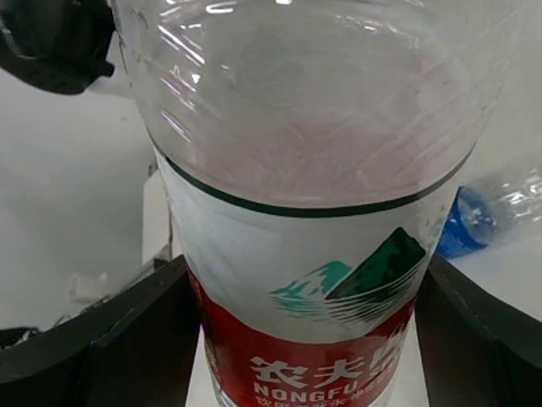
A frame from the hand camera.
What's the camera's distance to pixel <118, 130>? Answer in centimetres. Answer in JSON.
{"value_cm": 112.8}
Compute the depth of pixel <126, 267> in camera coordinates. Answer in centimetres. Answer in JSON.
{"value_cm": 150.2}
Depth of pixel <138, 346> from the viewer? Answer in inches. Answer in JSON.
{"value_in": 4.0}
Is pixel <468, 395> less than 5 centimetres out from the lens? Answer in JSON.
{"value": false}
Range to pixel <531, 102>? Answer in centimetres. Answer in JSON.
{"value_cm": 51.1}
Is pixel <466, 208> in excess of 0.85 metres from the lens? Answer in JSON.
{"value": false}
